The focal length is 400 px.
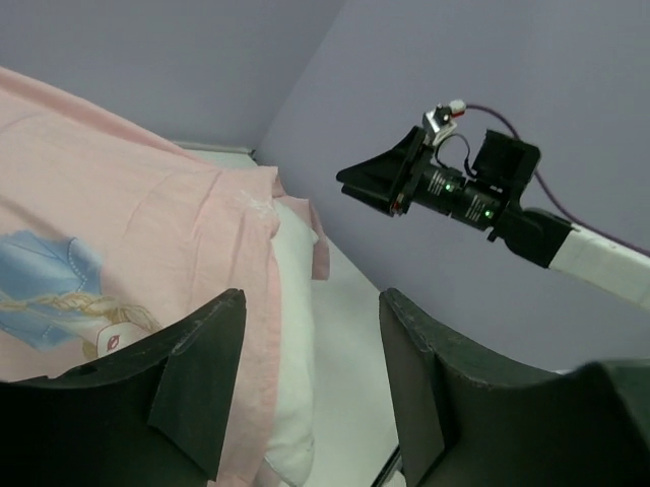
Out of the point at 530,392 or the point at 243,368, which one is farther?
the point at 243,368

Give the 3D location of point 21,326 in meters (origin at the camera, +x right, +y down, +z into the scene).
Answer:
(-0.189, 0.048, 0.243)

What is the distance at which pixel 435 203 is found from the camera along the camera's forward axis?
0.50m

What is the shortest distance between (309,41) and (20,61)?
561 millimetres

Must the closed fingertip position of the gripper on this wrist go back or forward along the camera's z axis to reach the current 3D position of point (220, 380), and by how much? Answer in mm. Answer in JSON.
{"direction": "back", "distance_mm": 35}

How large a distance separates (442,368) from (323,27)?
38.30 inches

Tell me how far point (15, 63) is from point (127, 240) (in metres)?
0.45

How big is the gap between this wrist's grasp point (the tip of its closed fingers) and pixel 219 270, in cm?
18.8

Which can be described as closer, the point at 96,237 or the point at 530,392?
the point at 530,392

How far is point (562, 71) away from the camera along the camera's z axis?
0.69 metres

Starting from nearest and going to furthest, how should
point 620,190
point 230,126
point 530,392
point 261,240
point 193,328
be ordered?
point 530,392 < point 193,328 < point 261,240 < point 620,190 < point 230,126

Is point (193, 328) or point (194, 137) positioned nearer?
point (193, 328)

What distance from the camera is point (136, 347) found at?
3.44 inches

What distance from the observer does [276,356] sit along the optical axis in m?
0.32

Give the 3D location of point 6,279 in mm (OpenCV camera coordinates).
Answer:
(-193, 18, 236)

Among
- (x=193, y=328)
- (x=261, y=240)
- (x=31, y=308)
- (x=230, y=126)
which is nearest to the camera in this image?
(x=193, y=328)

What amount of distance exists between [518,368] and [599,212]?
0.78 meters

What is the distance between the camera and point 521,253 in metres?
0.47

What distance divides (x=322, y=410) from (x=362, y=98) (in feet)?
2.23

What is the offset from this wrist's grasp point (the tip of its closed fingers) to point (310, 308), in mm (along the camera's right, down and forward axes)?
(-11, 41, 234)

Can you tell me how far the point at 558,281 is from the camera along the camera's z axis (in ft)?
2.47

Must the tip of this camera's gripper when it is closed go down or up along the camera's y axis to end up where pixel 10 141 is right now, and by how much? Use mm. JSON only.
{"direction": "up", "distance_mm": 98}

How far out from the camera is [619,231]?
0.69 metres

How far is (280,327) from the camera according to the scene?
329 millimetres

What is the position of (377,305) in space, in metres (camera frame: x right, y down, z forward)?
(0.102, 0.117, 0.820)

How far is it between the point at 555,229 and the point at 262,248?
13.15 inches

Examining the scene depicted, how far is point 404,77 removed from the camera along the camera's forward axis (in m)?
0.85
